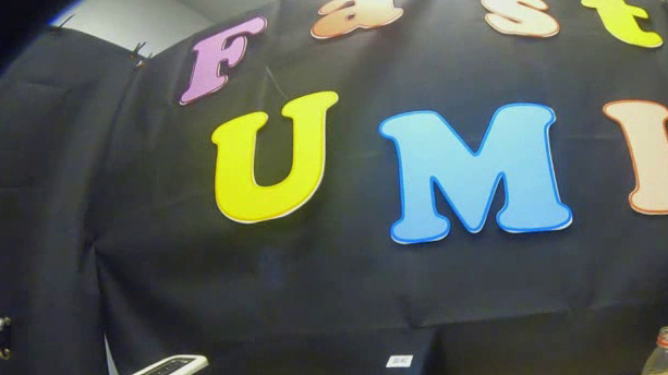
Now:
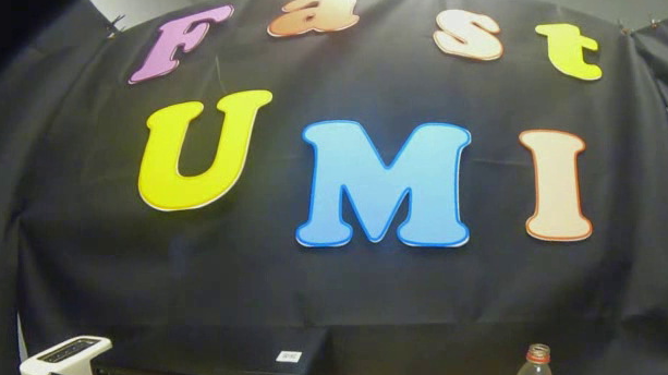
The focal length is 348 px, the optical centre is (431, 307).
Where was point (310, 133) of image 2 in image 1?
[386, 128]
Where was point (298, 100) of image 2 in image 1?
[364, 97]
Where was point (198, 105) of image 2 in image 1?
[262, 114]
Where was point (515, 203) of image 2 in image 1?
[614, 178]
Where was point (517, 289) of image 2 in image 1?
[629, 270]
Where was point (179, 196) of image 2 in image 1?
[261, 207]
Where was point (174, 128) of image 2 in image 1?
[242, 140]
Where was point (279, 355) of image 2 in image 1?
[389, 361]
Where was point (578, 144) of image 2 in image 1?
[663, 112]
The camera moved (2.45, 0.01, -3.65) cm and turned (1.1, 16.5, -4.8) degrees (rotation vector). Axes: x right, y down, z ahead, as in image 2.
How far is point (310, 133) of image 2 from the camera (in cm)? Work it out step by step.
In image 1: (386, 128)
Lens distortion: too large to triangulate
Estimated depth ≈ 64.4 cm
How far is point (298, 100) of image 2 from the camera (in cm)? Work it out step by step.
In image 1: (364, 97)
Lens distortion: too large to triangulate
Estimated depth ≈ 63.4 cm
